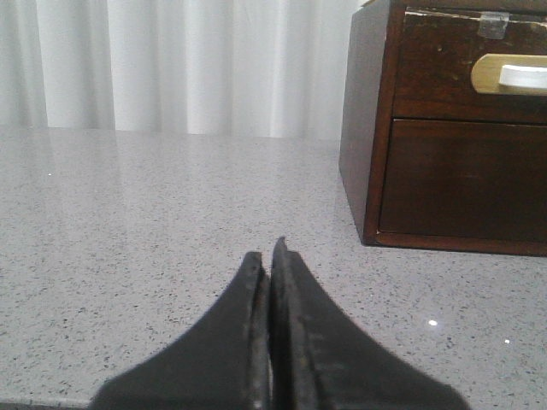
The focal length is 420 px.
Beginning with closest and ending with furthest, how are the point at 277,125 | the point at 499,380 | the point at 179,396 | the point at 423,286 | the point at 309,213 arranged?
the point at 179,396
the point at 499,380
the point at 423,286
the point at 309,213
the point at 277,125

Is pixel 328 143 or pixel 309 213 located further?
pixel 328 143

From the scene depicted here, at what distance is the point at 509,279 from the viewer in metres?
0.331

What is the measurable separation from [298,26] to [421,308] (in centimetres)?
58.2

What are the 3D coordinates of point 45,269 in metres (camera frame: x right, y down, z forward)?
(-0.175, 0.064, 0.324)

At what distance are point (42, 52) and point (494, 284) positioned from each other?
0.808m

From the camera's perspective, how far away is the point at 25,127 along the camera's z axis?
0.816m

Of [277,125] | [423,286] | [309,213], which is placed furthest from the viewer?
[277,125]

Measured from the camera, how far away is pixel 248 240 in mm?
380

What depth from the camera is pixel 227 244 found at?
1.220ft

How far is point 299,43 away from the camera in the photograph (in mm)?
750

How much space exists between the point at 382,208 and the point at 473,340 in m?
0.130

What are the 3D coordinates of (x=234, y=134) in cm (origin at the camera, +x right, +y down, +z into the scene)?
(-7.7, -10.0, 81.1)

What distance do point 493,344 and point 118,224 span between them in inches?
12.83

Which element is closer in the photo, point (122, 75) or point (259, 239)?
point (259, 239)

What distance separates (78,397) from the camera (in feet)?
0.691

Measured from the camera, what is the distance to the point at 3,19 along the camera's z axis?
764mm

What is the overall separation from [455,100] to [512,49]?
2.04 inches

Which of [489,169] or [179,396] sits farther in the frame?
[489,169]

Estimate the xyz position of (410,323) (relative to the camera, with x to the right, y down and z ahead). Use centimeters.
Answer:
(8.9, 9.0, 27.5)

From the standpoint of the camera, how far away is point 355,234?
0.401 meters

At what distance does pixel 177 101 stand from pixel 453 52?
1.892ft

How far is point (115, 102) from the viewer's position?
0.805 meters
